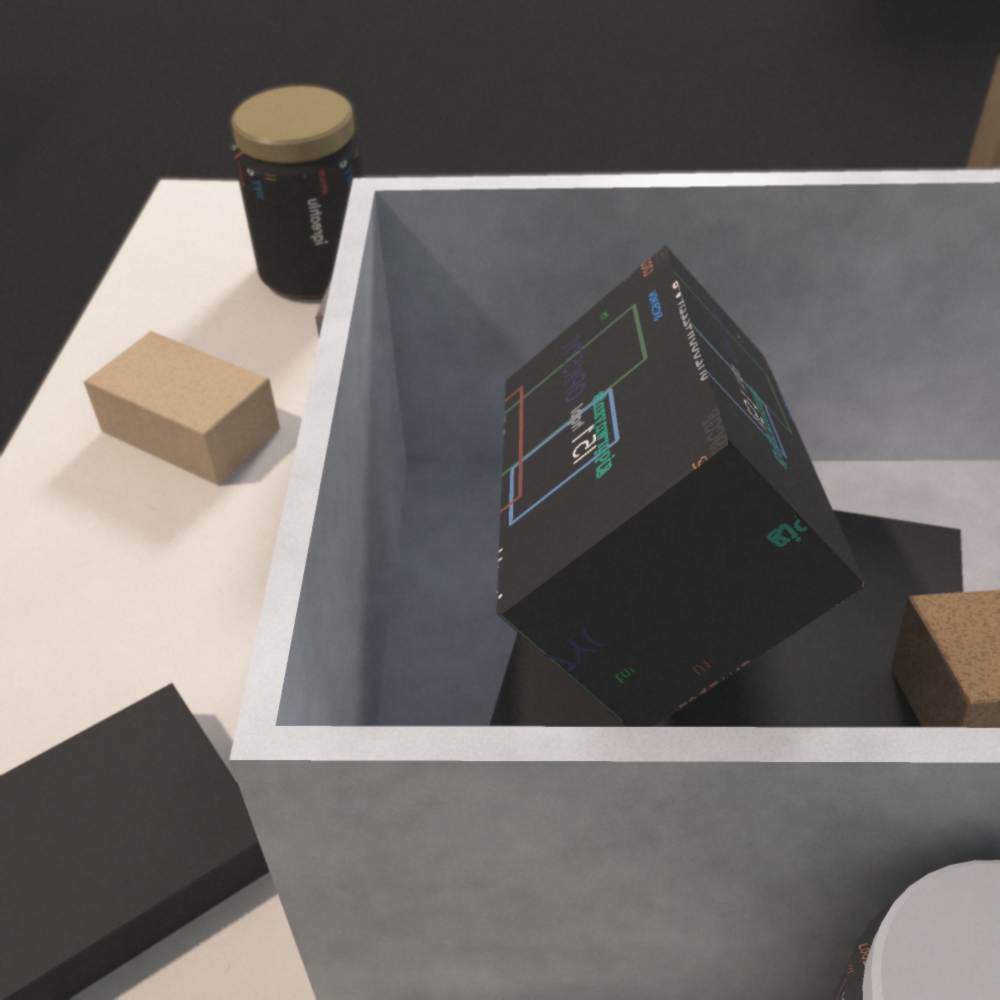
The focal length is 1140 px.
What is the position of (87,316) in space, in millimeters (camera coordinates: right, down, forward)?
(-265, -118, 734)

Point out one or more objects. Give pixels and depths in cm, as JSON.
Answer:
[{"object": "jar", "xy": [296, 183], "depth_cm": 67.4}]

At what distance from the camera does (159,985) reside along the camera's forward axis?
1.417ft

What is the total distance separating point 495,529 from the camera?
58.9 centimetres

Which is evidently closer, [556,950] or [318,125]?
[556,950]

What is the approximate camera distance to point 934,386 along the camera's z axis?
0.579 metres

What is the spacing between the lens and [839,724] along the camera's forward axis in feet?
1.364

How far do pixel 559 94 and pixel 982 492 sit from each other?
7.112 ft

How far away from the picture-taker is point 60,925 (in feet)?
1.389

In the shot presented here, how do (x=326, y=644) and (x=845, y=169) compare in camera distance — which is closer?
(x=326, y=644)

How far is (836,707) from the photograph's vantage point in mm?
421

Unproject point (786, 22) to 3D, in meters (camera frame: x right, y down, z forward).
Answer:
(0.701, -1.169, 2.799)

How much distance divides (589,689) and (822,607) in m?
0.075

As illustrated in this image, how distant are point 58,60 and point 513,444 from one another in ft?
9.075

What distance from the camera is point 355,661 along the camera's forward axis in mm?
448

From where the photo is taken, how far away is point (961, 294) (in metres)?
0.539

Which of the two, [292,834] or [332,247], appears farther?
[332,247]

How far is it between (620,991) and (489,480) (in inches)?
11.08
